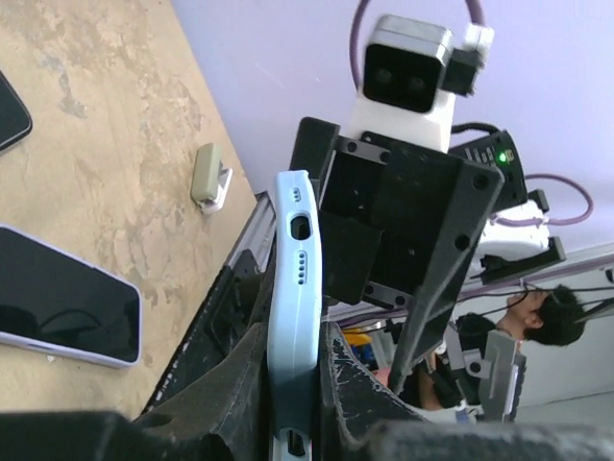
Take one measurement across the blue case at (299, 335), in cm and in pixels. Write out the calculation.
Actual span ≈ 1.2 cm
Edges: (268, 334), (319, 337)
Span in pixels = √((319 - 268)² + (337 - 334)²) = 51 px
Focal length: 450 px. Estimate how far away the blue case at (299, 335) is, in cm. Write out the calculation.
Distance = focal length × actual span / span in pixels = 450 × 1.2 / 51 = 10.6 cm
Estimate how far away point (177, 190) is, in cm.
54.7
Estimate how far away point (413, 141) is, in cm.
25.3
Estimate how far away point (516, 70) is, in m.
0.699
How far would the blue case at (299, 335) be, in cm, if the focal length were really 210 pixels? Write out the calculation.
Distance = focal length × actual span / span in pixels = 210 × 1.2 / 51 = 4.9 cm
